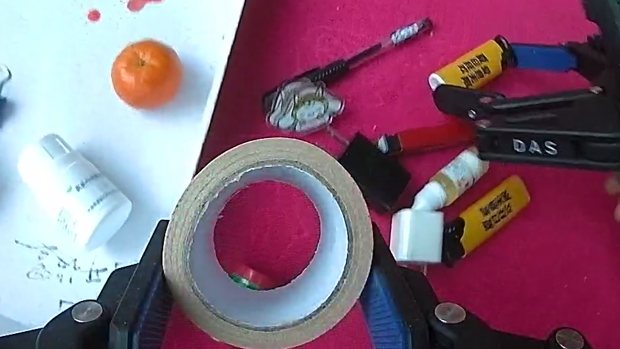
Does a 0.096 meters opening suffice to grasp the brown tape roll at (288, 317) across its width? Return a boolean.

true

Which is more close to camera, the brown tape roll at (288, 317) or the white pill bottle at (86, 205)?

brown tape roll

